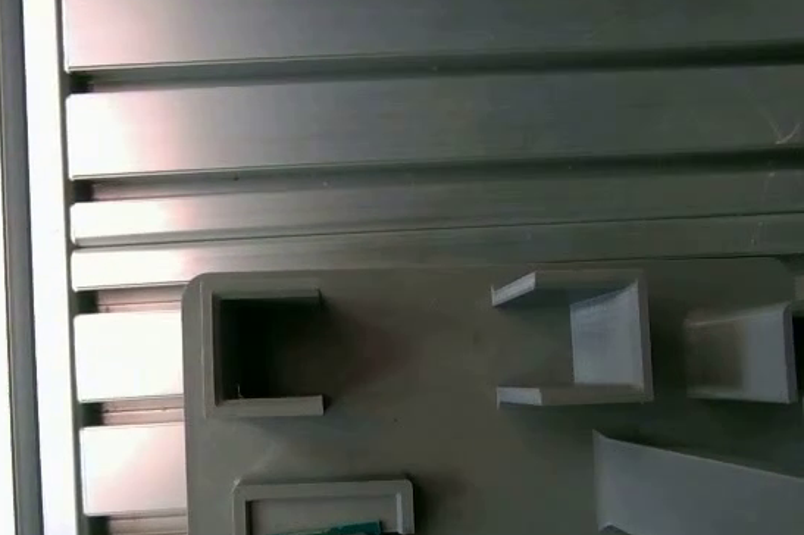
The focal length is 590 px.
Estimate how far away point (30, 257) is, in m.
0.209
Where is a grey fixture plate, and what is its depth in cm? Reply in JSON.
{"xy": [410, 352], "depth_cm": 20.2}
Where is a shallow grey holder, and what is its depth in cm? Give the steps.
Pixel: (606, 300)
Endpoints: (569, 269), (575, 404)
Apparent span = √((575 - 569)² + (404 - 269)²) = 135 px
Actual span ≈ 3.8 cm
Distance from the camera = focal length · actual span / apparent span = 590 · 3.8 / 135 = 16.6 cm
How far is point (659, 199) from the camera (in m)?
0.214
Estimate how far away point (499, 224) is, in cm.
21.3
